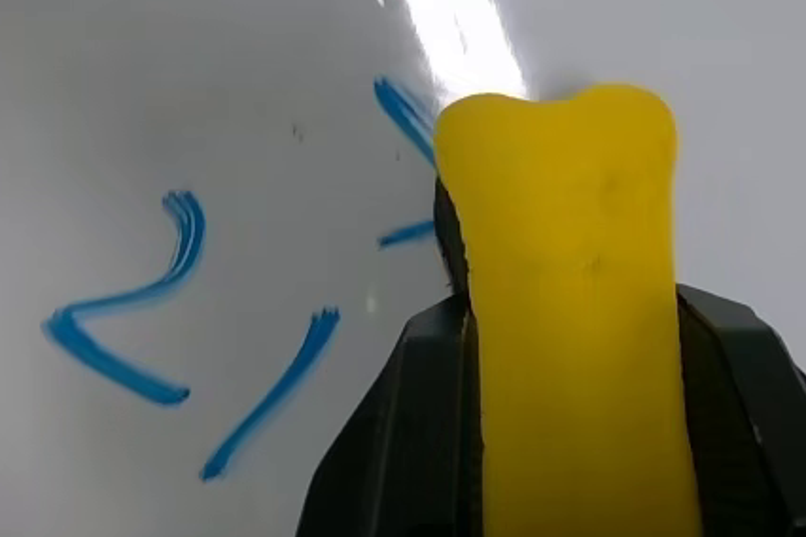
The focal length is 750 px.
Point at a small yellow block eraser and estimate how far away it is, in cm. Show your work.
Position in the image: (560, 186)
Endpoints: (480, 362), (678, 347)
Size in pixels = √((678 - 480)² + (362 - 347)²) = 199 px
Real size ≈ 2.3 cm
Depth = focal length × real size / size in pixels = 750 × 2.3 / 199 = 8.7 cm
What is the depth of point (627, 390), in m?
0.085
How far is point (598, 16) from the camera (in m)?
0.118
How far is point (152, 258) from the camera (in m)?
0.111
